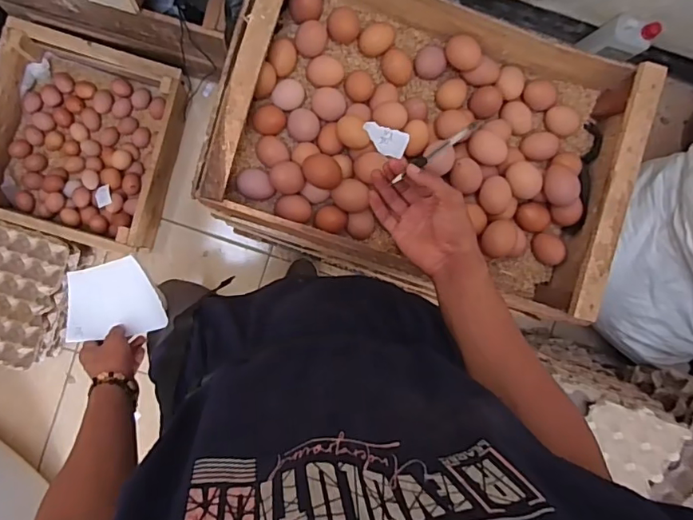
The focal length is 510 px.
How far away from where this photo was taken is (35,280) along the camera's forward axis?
108.8 centimetres

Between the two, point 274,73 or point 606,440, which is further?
point 606,440

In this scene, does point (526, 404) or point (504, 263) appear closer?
point (526, 404)

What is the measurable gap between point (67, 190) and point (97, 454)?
3.059 ft

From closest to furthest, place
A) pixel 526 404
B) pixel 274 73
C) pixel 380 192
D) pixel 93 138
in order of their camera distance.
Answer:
1. pixel 526 404
2. pixel 380 192
3. pixel 274 73
4. pixel 93 138

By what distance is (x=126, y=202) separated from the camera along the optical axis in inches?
47.45

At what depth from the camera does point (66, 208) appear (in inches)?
46.31

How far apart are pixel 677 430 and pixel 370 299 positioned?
72.9 centimetres

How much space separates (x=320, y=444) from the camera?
0.278 m

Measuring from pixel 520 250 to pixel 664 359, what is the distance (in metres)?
0.791

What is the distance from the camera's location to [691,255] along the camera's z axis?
111.7 cm

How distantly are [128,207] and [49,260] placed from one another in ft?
0.711

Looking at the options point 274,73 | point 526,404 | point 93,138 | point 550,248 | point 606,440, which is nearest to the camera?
point 526,404

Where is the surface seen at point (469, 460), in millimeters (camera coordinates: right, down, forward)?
(67, 113, 293)

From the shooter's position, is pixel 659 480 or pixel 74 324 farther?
pixel 659 480

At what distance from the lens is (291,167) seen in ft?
2.185

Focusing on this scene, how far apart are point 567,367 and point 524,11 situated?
91.8 centimetres

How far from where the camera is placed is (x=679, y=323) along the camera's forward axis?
4.012 feet

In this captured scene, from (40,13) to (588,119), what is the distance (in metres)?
1.131

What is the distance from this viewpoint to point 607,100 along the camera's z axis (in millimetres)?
753

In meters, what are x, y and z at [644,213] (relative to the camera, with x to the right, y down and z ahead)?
(0.638, -0.099, 1.188)

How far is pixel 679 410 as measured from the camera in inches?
41.36

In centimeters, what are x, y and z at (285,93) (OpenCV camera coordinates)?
(-8.6, -22.4, 69.3)
